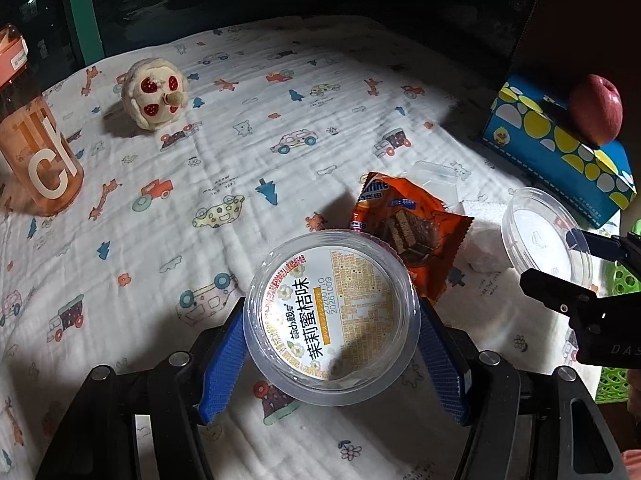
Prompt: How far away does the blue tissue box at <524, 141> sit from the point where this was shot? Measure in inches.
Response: Approx. 11.3 inches.

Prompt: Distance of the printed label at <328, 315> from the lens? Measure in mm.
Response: Approx. 115 millimeters.

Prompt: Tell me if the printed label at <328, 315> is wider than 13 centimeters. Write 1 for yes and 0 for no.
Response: 0

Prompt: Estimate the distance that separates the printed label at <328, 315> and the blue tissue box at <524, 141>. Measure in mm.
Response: Approx. 328 millimeters.

